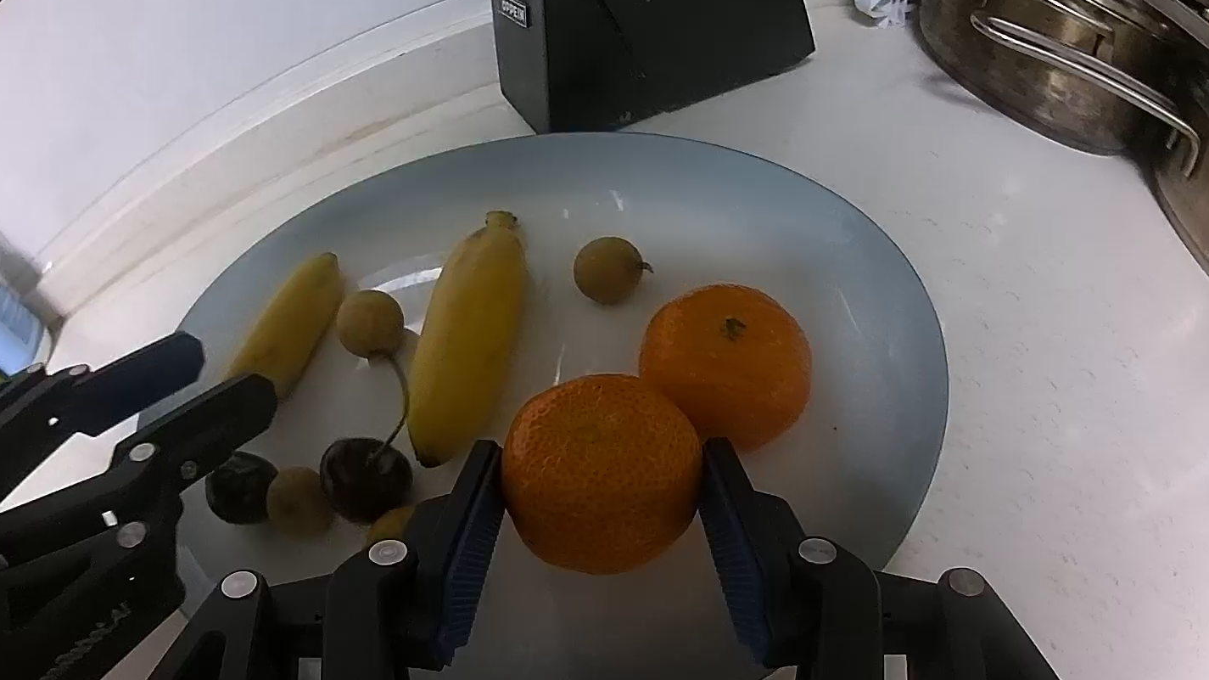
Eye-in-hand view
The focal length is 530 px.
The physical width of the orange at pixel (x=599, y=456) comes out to 4.1 centimeters.
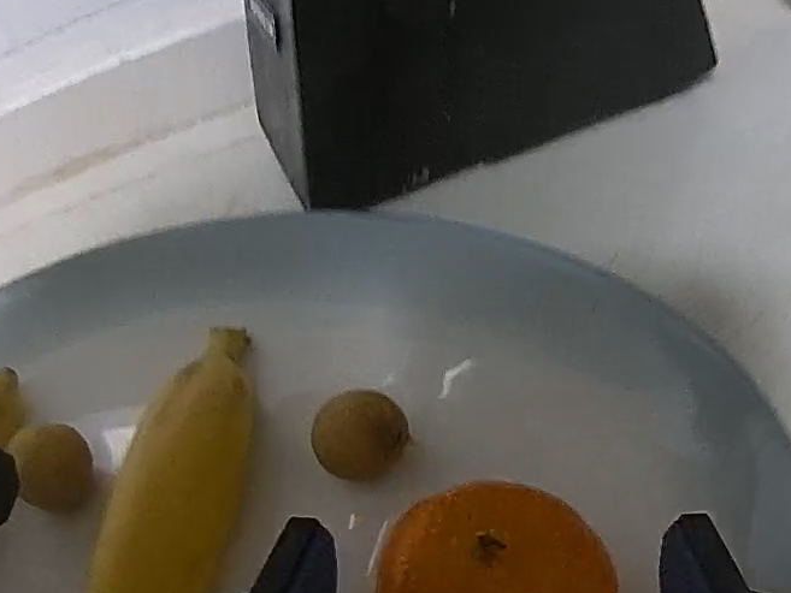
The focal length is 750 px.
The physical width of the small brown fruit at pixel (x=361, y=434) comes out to 2.4 centimeters.
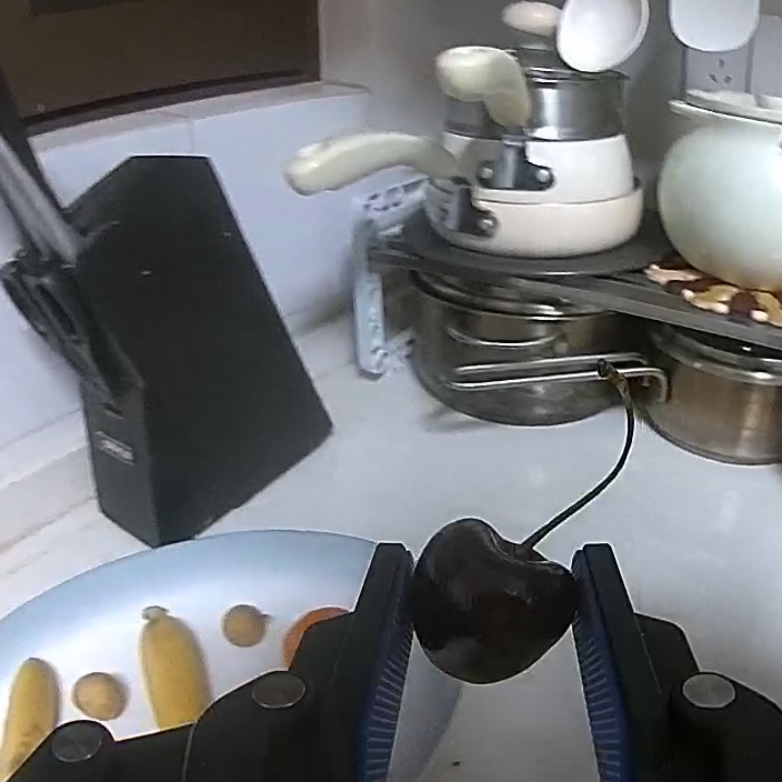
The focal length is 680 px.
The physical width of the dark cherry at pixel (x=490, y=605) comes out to 2.7 centimeters.
